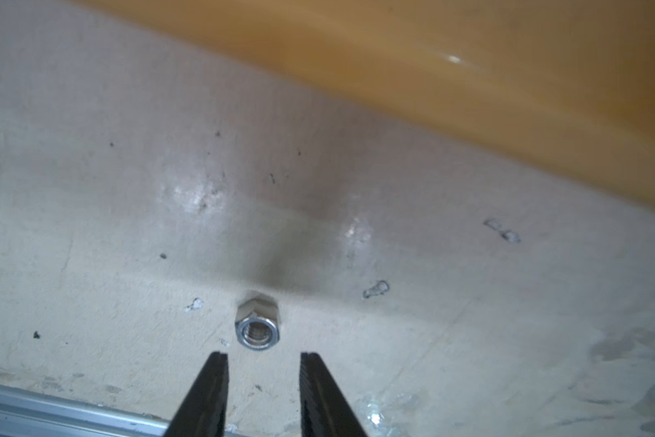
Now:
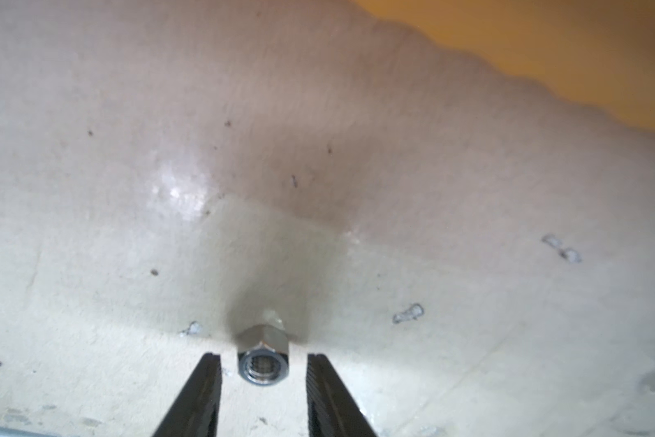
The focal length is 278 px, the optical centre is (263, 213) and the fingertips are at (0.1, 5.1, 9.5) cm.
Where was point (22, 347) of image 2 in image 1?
[57, 321]
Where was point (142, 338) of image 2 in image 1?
[154, 312]
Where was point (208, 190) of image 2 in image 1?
[204, 187]
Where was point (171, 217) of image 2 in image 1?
[175, 210]
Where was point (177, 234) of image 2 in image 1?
[181, 224]
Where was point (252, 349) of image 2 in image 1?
[247, 319]
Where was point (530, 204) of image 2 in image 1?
[470, 193]
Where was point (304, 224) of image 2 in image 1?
[283, 213]
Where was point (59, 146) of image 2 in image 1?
[88, 155]
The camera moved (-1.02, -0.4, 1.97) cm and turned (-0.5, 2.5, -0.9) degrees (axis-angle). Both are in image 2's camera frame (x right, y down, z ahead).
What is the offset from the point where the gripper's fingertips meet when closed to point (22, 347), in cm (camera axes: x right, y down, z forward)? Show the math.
In image 1: (57, 321)
Lens distortion: small
Without the rotation = (57, 321) rotated by (0.5, -2.5, 0.9) degrees = (37, 318)
Disparity in y = 318 - 347 = -29 px
Pixels from centre = 318 - 213 = 105 px
Depth = (focal length * move down - pixels from centre * move ahead) / disparity = (278 * (-0.4) - 105 * 1.97) / (-29) = (-111.2 - 206.85) / (-29) = -318.05 / (-29) = 11.0 cm
Right of the camera: about -9.6 cm
Down from the camera: about 4.9 cm
Offset = (right, down, depth) - fingertips = (-9.6, 4.9, 11.0) - (0.1, 5.1, 9.5) = (-9.7, -0.2, 1.5) cm
Between the fingers? no
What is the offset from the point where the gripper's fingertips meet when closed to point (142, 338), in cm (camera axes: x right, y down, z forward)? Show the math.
In image 1: (154, 312)
Lens distortion: small
Without the rotation = (154, 312) rotated by (0.5, -2.5, 0.9) degrees = (139, 309)
Disparity in y = 309 - 338 = -29 px
Pixels from centre = 309 - 213 = 96 px
Depth = (focal length * move down - pixels from centre * move ahead) / disparity = (278 * (-0.4) - 96 * 1.97) / (-29) = (-111.2 - 189.12) / (-29) = -300.32 / (-29) = 10.4 cm
Right of the camera: about -4.5 cm
Down from the camera: about 4.3 cm
Offset = (right, down, depth) - fingertips = (-4.5, 4.3, 10.4) - (0.1, 5.1, 9.5) = (-4.6, -0.8, 0.9) cm
Between the fingers? maybe
